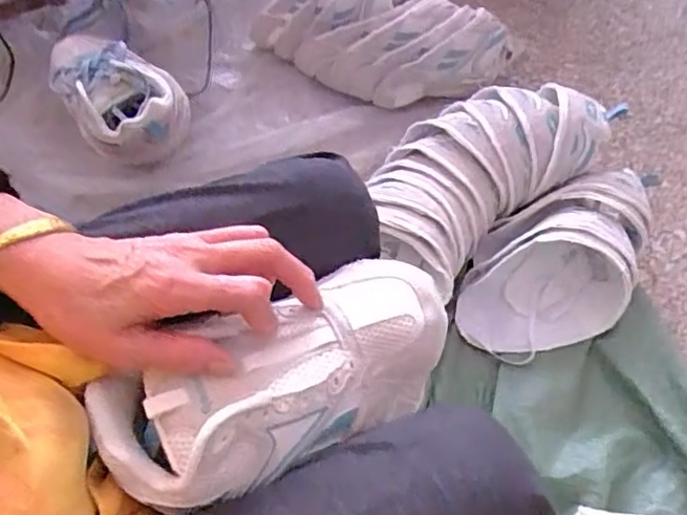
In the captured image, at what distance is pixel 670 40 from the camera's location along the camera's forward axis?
1.092 m

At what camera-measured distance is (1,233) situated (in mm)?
350

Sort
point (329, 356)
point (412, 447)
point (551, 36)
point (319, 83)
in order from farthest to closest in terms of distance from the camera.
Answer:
1. point (551, 36)
2. point (319, 83)
3. point (329, 356)
4. point (412, 447)

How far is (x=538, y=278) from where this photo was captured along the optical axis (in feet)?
2.675

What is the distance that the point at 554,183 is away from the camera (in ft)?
2.664

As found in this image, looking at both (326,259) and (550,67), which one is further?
(550,67)

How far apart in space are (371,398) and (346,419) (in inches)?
1.00

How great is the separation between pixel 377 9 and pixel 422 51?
10.5cm

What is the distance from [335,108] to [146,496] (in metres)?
0.742

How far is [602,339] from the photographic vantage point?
2.582 feet

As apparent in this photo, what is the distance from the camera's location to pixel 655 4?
3.675ft

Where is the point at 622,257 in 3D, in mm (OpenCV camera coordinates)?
(343, 0, 736)

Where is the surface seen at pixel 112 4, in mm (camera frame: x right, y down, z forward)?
(-379, -416, 1012)

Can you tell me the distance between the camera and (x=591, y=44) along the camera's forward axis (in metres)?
1.100

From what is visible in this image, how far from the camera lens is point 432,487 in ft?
1.061

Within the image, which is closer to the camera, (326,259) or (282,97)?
(326,259)

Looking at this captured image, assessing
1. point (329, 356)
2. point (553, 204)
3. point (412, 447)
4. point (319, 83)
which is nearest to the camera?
point (412, 447)

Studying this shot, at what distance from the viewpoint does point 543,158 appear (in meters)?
0.788

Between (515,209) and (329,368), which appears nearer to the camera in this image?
(329,368)

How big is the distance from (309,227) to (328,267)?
3.3cm

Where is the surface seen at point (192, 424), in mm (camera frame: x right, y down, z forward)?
(-84, 93, 352)

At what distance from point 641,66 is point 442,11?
1.376 feet

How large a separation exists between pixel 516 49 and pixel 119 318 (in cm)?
93.5
